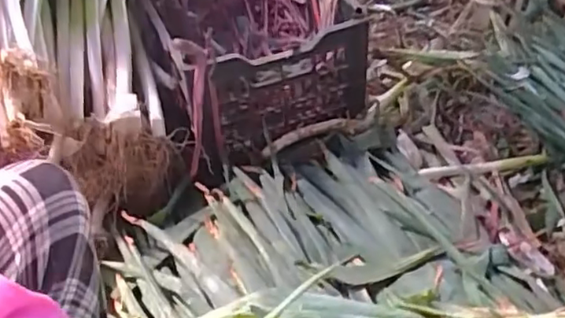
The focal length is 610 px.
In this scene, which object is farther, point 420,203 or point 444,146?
point 444,146

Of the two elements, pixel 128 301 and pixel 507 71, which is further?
pixel 507 71

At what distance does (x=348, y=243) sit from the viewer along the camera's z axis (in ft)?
3.029

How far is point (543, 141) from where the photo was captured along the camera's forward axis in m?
1.119

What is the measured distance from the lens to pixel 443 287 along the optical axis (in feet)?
2.765

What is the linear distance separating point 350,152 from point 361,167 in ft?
0.116

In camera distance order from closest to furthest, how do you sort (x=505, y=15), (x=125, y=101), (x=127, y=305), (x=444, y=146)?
(x=127, y=305)
(x=125, y=101)
(x=444, y=146)
(x=505, y=15)

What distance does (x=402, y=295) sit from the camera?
861mm

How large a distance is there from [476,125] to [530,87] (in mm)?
122

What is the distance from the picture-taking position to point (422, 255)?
88.2cm

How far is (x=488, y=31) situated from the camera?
1.393 meters

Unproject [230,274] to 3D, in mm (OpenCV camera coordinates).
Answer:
(-72, 156, 844)

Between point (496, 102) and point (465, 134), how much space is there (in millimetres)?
100

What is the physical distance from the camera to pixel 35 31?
112.3 centimetres

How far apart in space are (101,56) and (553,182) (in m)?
0.840

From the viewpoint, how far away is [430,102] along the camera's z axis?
45.54 inches

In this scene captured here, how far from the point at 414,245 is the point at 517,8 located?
71.0 centimetres

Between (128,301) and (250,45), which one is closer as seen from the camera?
(128,301)

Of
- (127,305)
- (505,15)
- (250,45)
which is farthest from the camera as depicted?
(505,15)

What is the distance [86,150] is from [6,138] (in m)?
0.113

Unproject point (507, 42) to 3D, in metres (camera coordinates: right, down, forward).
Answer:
(0.451, -0.234, 1.236)

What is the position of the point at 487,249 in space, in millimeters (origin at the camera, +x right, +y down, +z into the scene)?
(298, 130, 911)

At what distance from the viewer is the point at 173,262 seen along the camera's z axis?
897 mm
